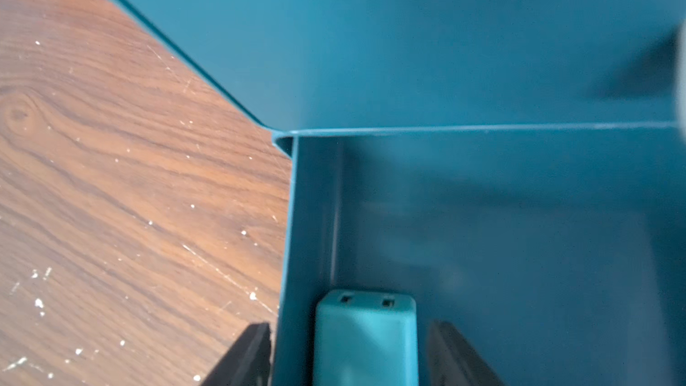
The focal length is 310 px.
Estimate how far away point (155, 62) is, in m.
0.229
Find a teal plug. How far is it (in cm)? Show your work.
Position in the image: (364, 358)
Edge pixels: (313, 364), (417, 364)
Size in pixels = 417 - 313 = 104 px
Real size: about 4.0 cm
Depth = focal length * real size / size in pixels = 310 * 4.0 / 104 = 11.9 cm
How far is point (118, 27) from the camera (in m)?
0.250
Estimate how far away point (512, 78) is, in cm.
6.5
